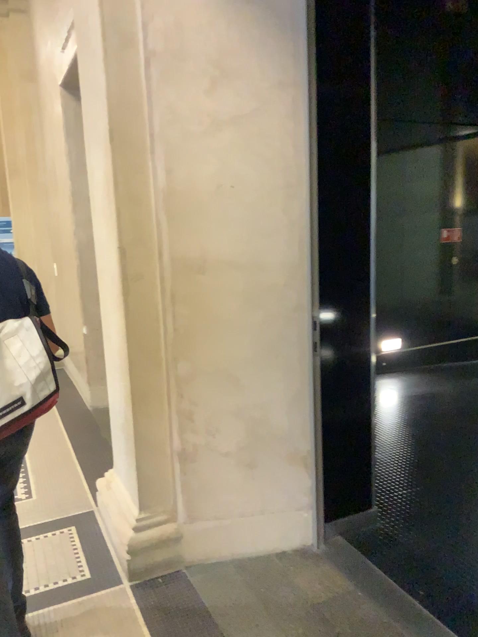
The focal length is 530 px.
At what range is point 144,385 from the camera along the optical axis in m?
2.39

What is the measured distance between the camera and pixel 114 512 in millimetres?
2734

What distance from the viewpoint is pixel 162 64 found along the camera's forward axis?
214 centimetres

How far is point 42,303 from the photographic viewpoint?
1.85 m

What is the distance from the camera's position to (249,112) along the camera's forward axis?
2.20m

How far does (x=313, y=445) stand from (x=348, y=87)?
5.36 feet

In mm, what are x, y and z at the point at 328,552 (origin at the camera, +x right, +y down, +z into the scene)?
(424, 1129, 2533)

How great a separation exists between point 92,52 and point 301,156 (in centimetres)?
97

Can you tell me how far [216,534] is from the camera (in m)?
2.49

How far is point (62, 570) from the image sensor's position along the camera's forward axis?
2486 millimetres

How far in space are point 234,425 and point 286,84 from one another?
1500mm

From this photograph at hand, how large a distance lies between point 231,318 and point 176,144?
0.77m

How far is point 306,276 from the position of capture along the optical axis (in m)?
2.35

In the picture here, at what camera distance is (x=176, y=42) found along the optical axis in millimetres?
2125

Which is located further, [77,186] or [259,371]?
[77,186]

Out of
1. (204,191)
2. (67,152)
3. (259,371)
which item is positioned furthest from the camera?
(67,152)

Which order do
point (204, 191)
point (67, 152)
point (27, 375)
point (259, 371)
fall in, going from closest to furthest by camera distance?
point (27, 375)
point (204, 191)
point (259, 371)
point (67, 152)

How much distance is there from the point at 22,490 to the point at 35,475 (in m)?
0.30

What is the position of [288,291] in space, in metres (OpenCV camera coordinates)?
(0.22, -0.11, 2.36)

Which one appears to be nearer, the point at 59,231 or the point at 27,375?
the point at 27,375

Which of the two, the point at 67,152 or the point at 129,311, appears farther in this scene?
the point at 67,152

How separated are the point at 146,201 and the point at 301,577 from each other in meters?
1.79

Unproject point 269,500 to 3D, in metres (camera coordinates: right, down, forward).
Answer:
(0.14, 0.87, 2.51)
